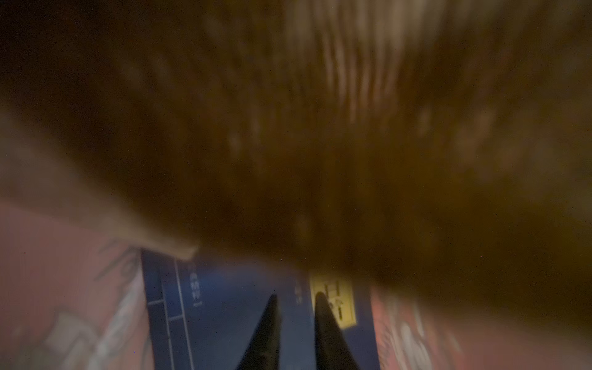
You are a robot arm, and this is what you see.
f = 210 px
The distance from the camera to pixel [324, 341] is 0.07 m.
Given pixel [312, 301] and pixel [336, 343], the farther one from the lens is pixel [312, 301].
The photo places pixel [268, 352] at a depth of 0.06 m.
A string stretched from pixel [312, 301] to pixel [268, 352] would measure 0.10 m.
